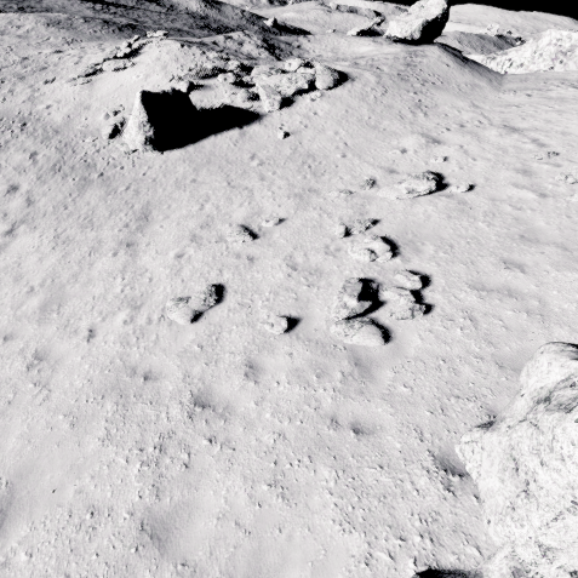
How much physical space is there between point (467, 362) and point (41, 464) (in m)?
7.35

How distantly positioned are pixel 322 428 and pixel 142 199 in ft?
38.3

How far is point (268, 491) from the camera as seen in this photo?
17.5 ft

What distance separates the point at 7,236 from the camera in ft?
44.1

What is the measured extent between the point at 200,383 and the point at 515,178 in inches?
424

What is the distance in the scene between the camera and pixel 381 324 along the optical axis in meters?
7.62

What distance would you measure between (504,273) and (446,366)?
306 centimetres

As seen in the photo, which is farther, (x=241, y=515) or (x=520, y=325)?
(x=520, y=325)

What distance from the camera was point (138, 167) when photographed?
658 inches

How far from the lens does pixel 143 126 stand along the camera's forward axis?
1681 cm

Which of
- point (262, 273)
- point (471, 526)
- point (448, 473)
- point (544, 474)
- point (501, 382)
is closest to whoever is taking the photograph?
point (544, 474)

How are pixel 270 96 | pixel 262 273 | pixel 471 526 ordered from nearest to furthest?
pixel 471 526
pixel 262 273
pixel 270 96

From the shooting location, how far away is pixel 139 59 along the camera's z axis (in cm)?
2496

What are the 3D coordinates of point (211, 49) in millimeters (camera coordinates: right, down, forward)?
(-4907, -15238, 26401)

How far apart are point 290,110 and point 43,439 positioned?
17428mm

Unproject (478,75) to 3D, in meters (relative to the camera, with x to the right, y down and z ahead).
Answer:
(10.49, -11.68, 22.02)

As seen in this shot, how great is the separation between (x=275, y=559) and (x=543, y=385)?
400cm

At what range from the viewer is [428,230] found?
10.1 m

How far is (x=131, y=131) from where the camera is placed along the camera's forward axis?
1722cm

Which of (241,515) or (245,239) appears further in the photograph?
(245,239)

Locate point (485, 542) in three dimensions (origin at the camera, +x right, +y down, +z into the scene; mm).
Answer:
(2364, 3053, 4345)

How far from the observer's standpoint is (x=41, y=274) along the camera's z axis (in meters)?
11.4

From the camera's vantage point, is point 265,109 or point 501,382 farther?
point 265,109
